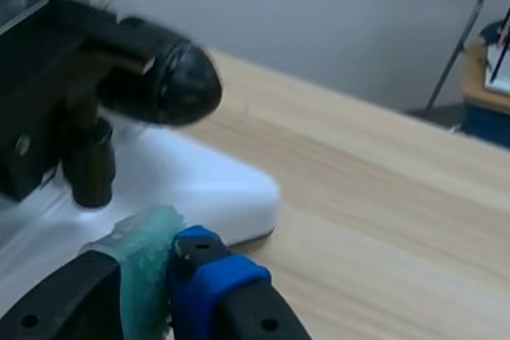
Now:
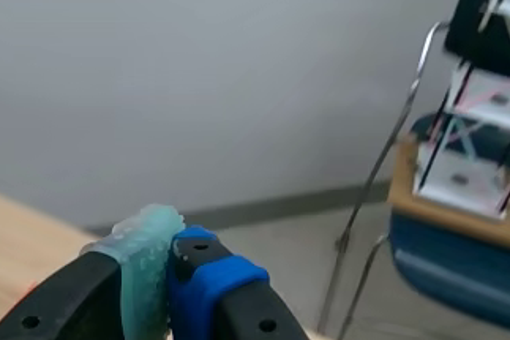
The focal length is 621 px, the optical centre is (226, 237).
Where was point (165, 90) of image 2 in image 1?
[240, 3]
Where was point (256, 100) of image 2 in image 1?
[325, 15]
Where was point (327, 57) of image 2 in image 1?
out of view
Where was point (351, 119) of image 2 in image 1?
[415, 37]
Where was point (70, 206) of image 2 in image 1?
hidden
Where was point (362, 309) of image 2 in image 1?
hidden
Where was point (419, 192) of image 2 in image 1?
[490, 84]
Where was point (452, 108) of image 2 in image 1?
out of view
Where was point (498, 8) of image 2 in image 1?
out of view
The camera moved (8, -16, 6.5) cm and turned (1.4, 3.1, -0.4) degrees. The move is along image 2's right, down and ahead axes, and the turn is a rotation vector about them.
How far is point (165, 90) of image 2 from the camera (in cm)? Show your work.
Same point in image 1: (240, 3)
Lens distortion: small
Corrected for the turn = (240, 3) rotated by (-1.4, -3.1, 0.4) degrees = (208, 20)
Disparity in y = 20 - 90 = -70 px
Pixels from centre = 20 - 237 = -217 px
Depth = (focal length * move down - pixels from centre * move ahead) / disparity = (621 * (-16) - (-217) * 6.5) / (-70) = (-9936 - (-1410.5)) / (-70) = -8525.5 / (-70) = 121.8 cm
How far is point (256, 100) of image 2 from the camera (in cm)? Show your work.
Same point in image 1: (325, 15)
Lens distortion: small
Corrected for the turn = (325, 15) rotated by (-1.4, -3.1, 0.4) degrees = (292, 34)
Disparity in y = 34 - 100 = -66 px
Pixels from centre = 34 - 237 = -203 px
Depth = (focal length * move down - pixels from centre * move ahead) / disparity = (621 * (-16) - (-203) * 6.5) / (-66) = (-9936 - (-1319.5)) / (-66) = -8616.5 / (-66) = 130.6 cm
